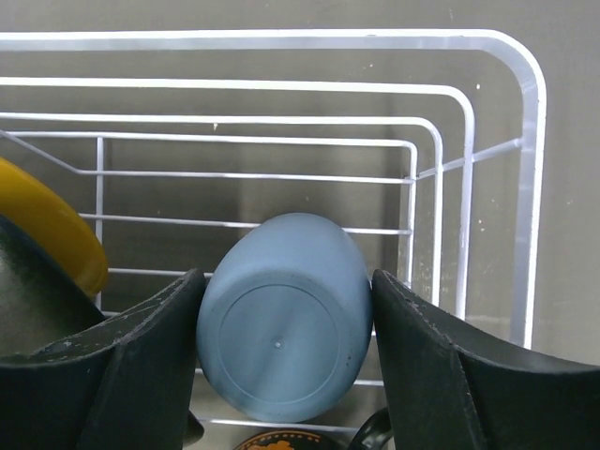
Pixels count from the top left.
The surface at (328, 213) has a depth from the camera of 0.236 metres.
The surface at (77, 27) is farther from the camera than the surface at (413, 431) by 0.156 metres.
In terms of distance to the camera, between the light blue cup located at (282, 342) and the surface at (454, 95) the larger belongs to the surface at (454, 95).
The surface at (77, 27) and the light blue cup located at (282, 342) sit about 0.266 metres from each other.
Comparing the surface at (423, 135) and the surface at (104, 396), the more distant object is the surface at (423, 135).
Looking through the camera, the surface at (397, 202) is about 0.232 metres away.
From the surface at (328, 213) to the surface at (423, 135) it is 0.077 metres.
